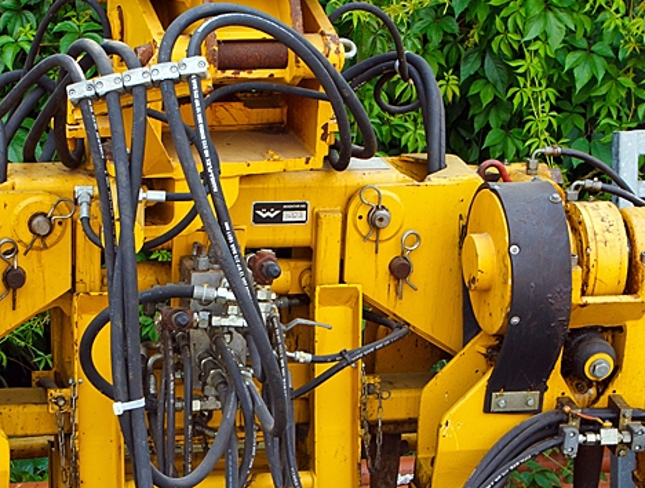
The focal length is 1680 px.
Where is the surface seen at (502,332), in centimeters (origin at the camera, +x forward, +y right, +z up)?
(466, 49, -25)

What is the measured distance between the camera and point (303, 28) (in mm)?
4863

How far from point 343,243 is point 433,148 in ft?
1.46

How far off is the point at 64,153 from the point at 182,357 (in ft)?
2.62

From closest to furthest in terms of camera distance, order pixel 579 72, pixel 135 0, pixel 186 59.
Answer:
pixel 186 59
pixel 135 0
pixel 579 72

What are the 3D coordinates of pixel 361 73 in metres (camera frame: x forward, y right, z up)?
(5.30, 0.12, 0.53)

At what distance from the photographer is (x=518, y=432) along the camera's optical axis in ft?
15.7

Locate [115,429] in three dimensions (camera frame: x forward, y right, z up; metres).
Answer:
(4.77, -0.59, -0.53)

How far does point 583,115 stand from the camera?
7292 millimetres

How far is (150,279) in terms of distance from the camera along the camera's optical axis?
4902mm

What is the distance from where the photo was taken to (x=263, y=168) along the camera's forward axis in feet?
15.3

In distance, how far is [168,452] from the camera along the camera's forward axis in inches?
176

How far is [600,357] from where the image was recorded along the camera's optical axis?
481 centimetres

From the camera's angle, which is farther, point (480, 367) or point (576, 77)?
point (576, 77)

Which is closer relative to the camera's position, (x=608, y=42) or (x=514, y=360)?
(x=514, y=360)

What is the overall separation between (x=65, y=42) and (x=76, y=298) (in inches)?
92.7

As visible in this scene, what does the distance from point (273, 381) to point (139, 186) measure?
0.58 metres

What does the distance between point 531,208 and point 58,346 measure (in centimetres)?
152

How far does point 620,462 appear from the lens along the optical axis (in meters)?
5.82

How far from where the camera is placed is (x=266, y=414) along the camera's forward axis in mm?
4146

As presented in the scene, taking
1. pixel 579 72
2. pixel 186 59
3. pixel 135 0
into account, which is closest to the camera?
pixel 186 59

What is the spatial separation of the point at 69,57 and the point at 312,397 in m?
1.22

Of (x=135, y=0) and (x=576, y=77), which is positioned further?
(x=576, y=77)
